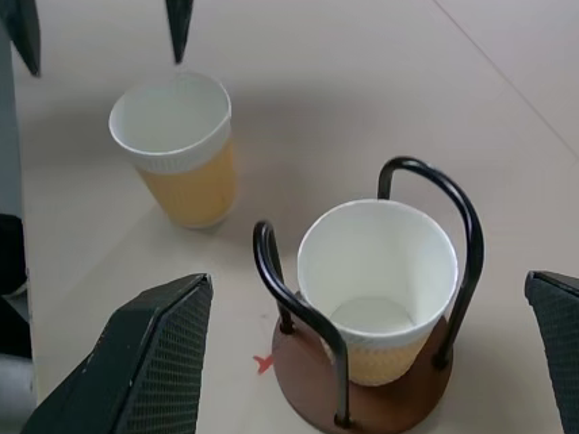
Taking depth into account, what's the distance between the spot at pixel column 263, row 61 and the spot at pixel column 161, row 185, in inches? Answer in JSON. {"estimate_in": 7.5}
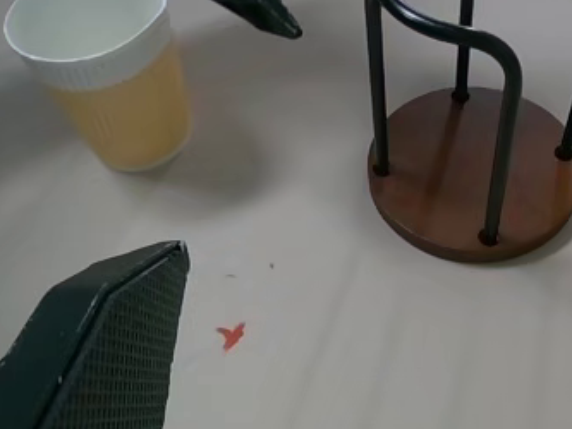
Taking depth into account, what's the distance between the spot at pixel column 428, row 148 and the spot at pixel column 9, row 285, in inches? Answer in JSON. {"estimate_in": 8.3}
